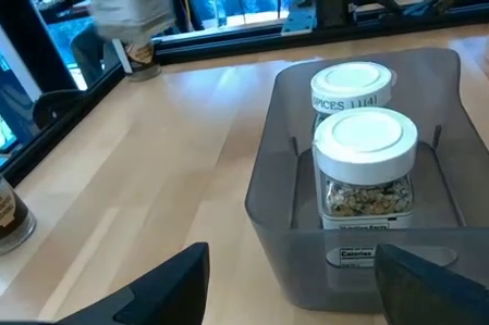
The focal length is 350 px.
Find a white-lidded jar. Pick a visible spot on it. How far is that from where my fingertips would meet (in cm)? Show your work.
Where the fingertips would meet: pixel (283, 260), depth ≈ 11.0 cm
White-lidded jar: pixel (364, 139), depth ≈ 15.3 cm
Forward = object depth − fingertip depth = 15.3 − 11.0 = 4.3 cm
Right of the fingertips ≈ 3.9 cm
Down from the fingertips ≈ -4.5 cm
Distance = √(forward² + right² + down²) = √(4.3² + 3.9² + (-4.5)²) = 7.3 cm
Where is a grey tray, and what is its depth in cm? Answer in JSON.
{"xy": [473, 233], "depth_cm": 14.4}
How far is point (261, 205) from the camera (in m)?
0.20
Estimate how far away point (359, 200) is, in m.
0.16
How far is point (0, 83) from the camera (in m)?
2.36
